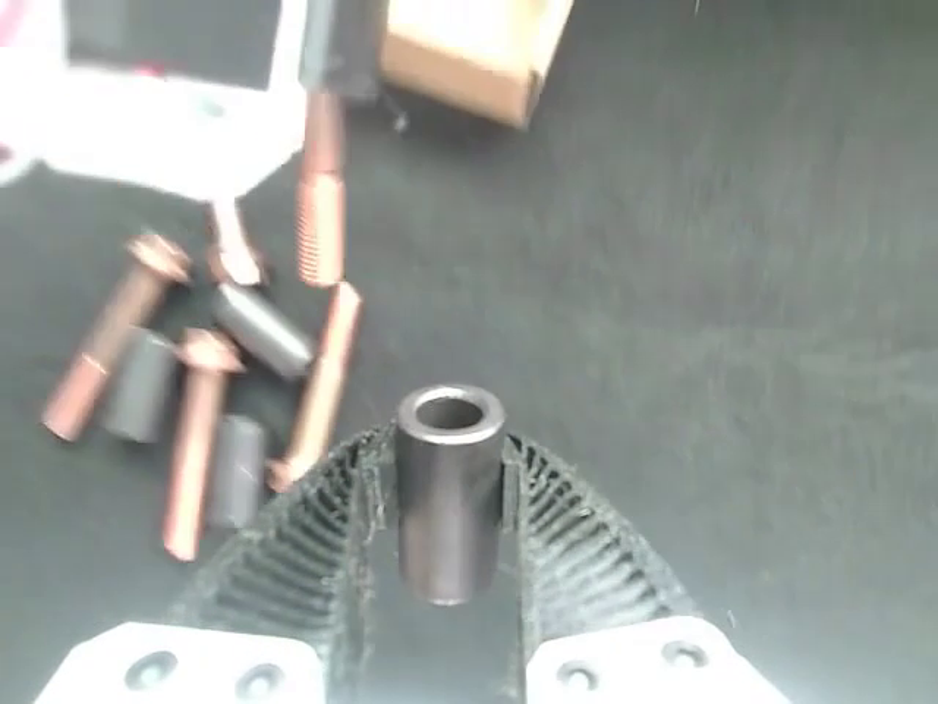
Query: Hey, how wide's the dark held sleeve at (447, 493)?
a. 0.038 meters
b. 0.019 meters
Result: b
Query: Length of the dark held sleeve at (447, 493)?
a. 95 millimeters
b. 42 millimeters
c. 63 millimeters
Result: b
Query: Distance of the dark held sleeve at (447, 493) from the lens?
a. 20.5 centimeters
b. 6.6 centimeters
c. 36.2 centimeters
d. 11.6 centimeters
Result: d
